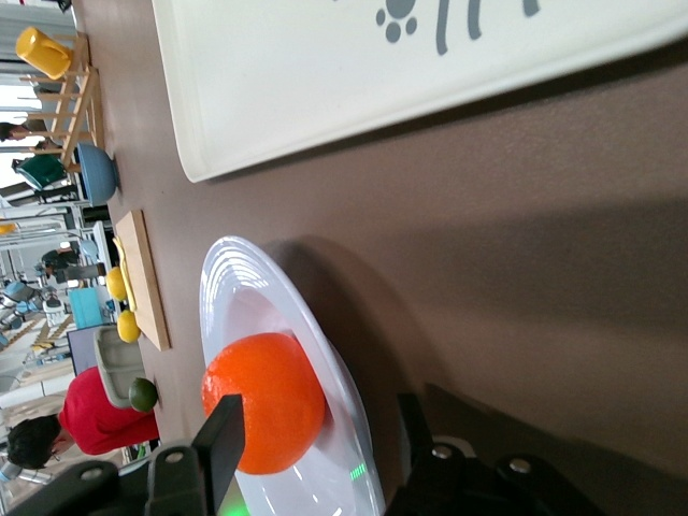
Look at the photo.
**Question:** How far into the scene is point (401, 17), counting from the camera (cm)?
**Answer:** 13.6 cm

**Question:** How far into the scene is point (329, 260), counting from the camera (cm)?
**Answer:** 21.0 cm

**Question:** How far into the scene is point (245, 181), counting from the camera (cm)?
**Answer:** 28.2 cm

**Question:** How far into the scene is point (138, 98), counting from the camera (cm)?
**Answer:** 54.6 cm

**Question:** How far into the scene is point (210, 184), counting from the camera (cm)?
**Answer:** 35.1 cm

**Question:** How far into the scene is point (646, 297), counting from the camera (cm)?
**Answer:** 9.5 cm

